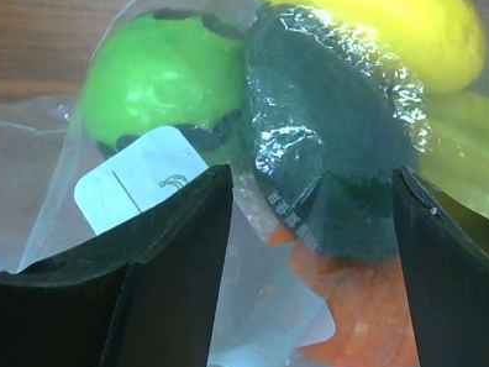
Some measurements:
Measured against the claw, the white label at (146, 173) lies left.
